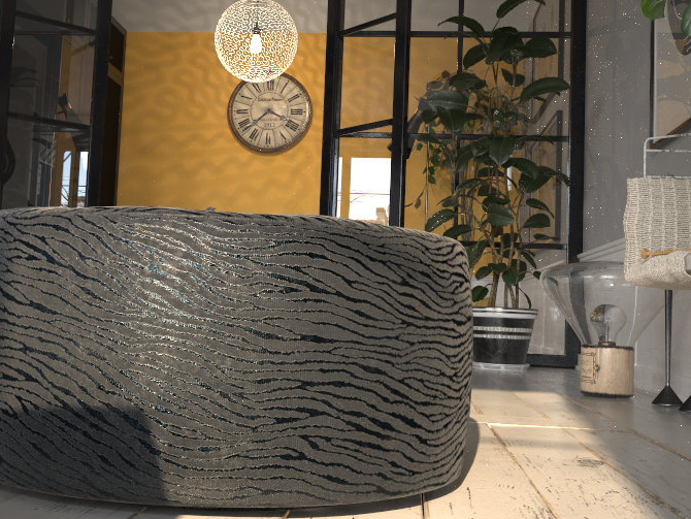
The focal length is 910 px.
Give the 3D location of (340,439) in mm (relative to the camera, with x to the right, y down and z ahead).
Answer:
(-6, 197, 1010)

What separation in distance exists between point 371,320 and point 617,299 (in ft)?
6.55

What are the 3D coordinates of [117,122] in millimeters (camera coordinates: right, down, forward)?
(-1964, -1179, 7722)

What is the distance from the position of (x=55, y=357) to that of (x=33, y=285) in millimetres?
87

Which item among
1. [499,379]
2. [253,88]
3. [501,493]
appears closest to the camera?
[501,493]

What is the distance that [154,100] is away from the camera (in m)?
7.85

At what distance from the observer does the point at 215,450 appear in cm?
96

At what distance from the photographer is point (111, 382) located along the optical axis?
966 millimetres

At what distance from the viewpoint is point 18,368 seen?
101cm

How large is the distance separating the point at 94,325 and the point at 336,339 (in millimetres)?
264

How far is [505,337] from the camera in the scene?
4.37m

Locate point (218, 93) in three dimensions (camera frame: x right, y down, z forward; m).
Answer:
(-1.10, -1.44, 7.81)

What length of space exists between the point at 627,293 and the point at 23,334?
7.25ft

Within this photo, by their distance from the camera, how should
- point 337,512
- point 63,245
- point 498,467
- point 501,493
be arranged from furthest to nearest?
point 498,467 → point 501,493 → point 337,512 → point 63,245

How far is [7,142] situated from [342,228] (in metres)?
4.16

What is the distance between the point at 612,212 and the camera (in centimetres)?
420

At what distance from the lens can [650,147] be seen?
135 inches

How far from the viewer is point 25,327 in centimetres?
101

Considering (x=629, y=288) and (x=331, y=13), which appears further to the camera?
(x=331, y=13)

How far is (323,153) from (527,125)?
1.11 meters

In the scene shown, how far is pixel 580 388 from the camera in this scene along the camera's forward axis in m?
3.35

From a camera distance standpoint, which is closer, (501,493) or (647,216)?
(501,493)

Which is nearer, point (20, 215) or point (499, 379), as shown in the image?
point (20, 215)
